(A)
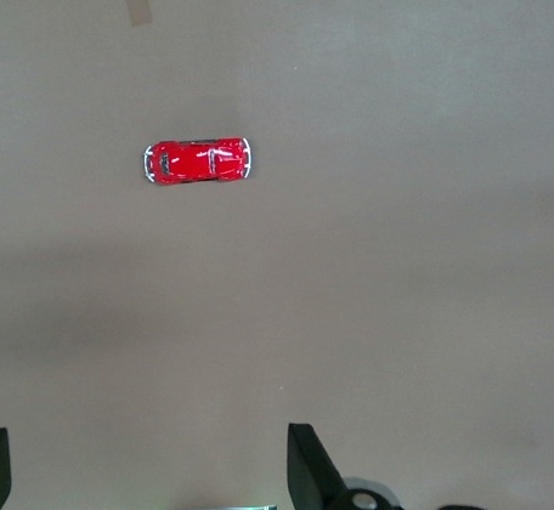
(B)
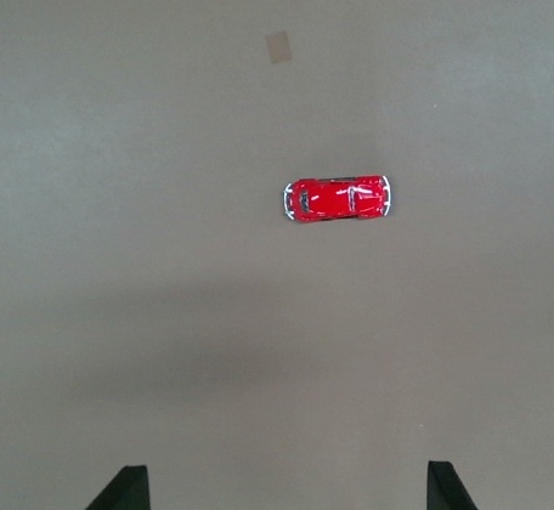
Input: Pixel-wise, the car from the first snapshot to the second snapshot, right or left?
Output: Right
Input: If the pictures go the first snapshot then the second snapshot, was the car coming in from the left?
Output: Yes
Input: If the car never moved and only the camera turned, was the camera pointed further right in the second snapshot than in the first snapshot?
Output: No
